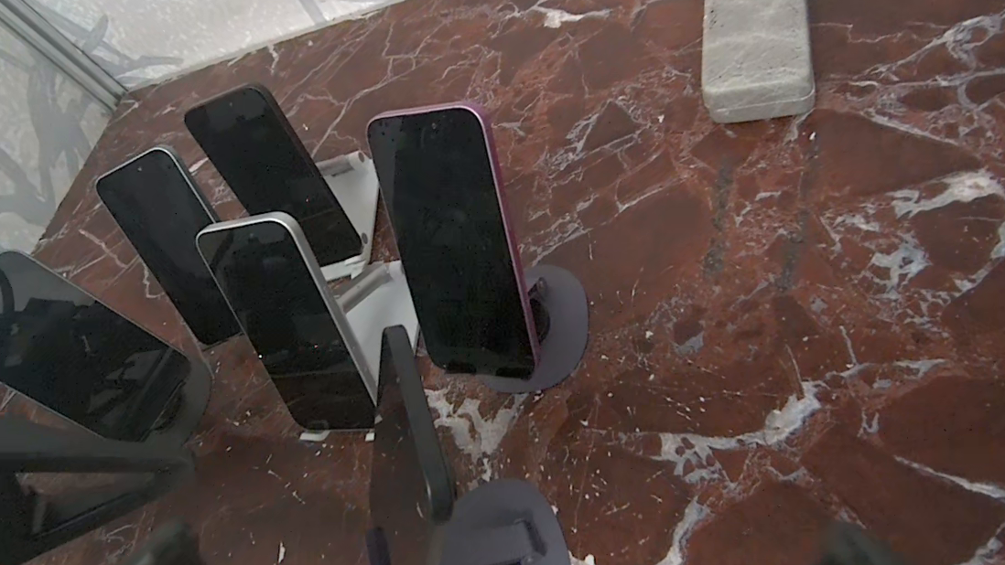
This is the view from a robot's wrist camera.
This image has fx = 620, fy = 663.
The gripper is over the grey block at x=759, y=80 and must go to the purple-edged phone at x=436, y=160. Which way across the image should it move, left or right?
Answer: left
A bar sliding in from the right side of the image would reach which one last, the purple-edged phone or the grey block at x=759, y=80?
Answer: the purple-edged phone
